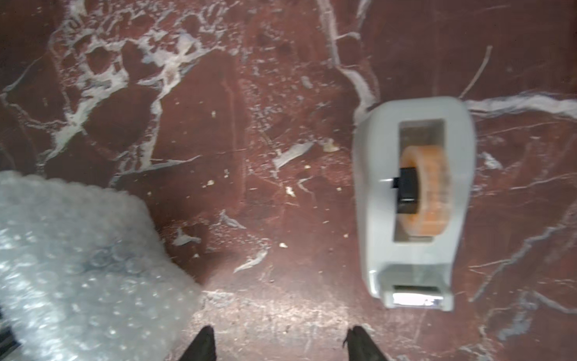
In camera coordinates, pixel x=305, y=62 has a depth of 19.7 centimetres.
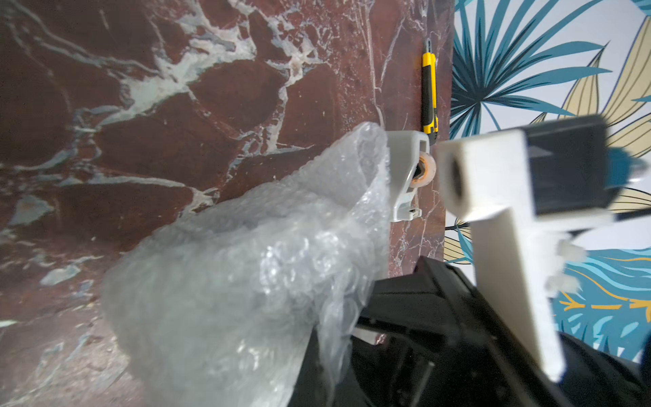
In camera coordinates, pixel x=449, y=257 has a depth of 63.8 centimetres.
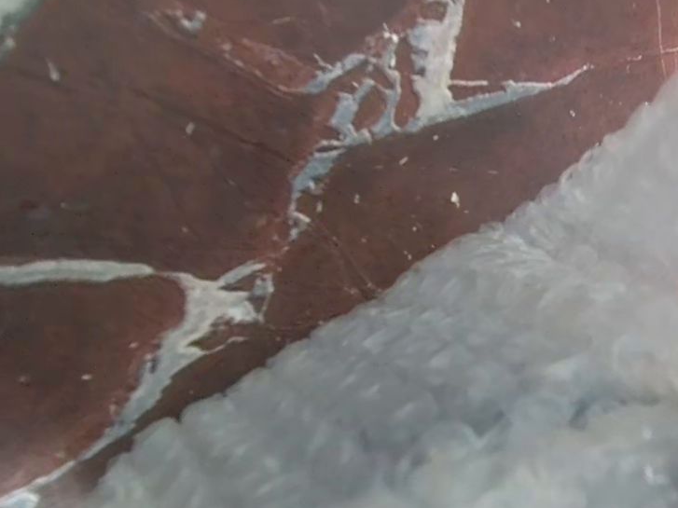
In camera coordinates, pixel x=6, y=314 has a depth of 14.1 centimetres.
